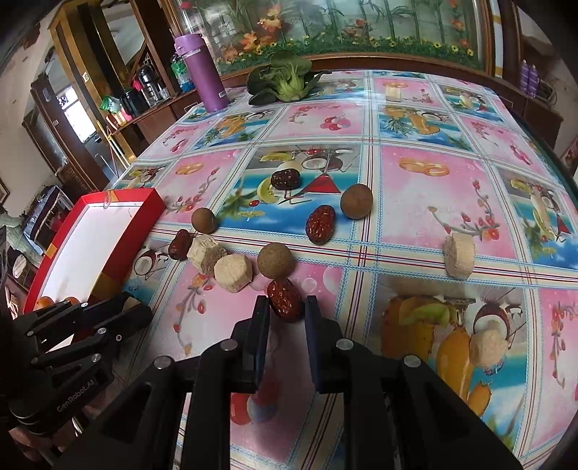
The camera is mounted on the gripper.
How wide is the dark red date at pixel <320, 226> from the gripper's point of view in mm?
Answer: 19 millimetres
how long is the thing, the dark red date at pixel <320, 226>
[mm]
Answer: 29 millimetres
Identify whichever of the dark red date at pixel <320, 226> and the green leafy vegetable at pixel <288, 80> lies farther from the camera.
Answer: The green leafy vegetable
